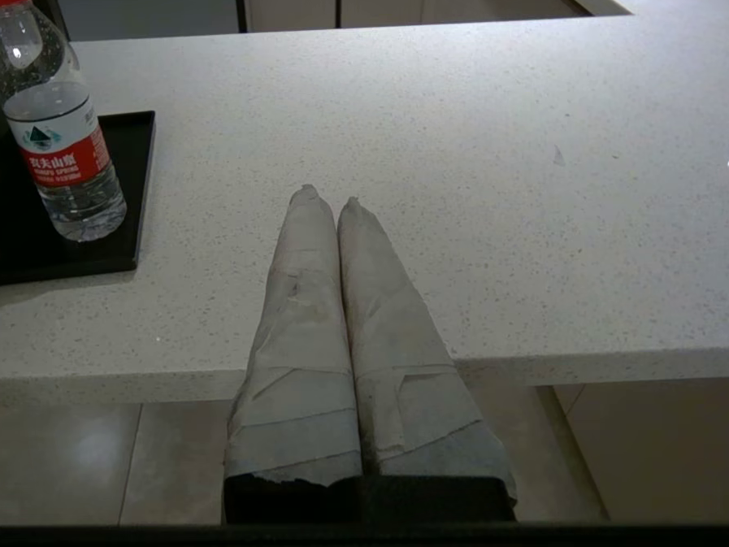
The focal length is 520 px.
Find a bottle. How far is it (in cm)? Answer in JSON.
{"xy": [36, 78], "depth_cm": 35.3}
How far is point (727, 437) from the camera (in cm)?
72.1
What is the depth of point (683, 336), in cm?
35.6
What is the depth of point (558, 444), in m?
1.057
